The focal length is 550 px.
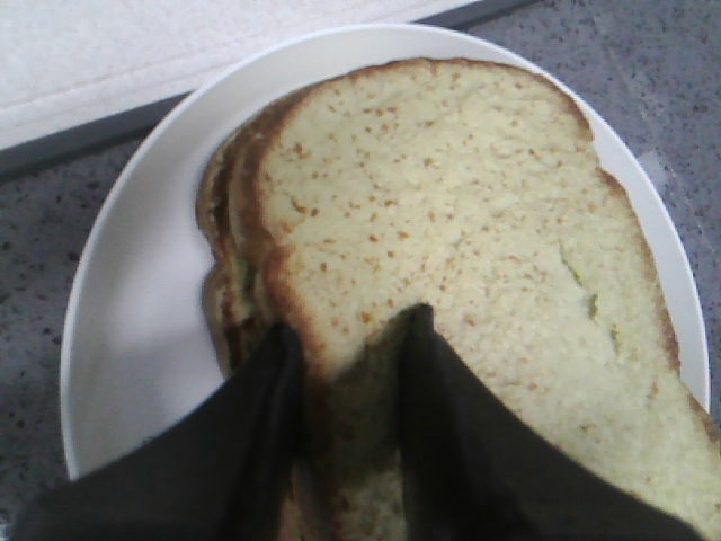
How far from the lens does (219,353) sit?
138mm

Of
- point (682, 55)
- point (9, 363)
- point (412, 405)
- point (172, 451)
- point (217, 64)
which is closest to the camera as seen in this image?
point (172, 451)

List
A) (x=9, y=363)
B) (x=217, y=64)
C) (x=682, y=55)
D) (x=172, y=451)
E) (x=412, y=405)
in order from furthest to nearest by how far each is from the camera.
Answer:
(x=682, y=55) → (x=217, y=64) → (x=9, y=363) → (x=412, y=405) → (x=172, y=451)

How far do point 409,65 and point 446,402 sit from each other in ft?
0.282

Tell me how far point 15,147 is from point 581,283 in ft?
0.468

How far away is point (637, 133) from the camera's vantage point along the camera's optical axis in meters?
0.212

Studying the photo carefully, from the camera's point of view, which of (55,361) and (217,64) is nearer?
(55,361)

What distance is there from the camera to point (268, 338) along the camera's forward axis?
111 mm

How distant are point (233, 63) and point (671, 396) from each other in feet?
0.486

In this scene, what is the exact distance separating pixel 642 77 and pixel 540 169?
4.28 inches

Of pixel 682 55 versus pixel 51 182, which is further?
pixel 682 55

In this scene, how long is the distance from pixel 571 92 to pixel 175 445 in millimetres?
179

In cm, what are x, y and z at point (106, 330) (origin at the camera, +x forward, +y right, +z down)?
(12.7, -5.8, 2.0)

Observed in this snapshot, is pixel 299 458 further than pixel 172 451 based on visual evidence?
Yes

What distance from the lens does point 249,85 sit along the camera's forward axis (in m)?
0.143

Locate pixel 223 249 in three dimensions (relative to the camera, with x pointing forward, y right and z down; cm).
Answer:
(13.2, -3.3, 0.1)

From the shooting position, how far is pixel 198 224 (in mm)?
144

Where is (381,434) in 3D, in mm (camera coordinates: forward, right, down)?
(114, 4, 39)

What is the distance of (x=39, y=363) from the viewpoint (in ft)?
0.430

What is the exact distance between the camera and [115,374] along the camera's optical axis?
0.128 meters

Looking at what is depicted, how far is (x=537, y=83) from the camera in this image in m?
0.148

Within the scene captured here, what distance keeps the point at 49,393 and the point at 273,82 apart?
0.308ft

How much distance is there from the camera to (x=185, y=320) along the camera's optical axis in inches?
5.57
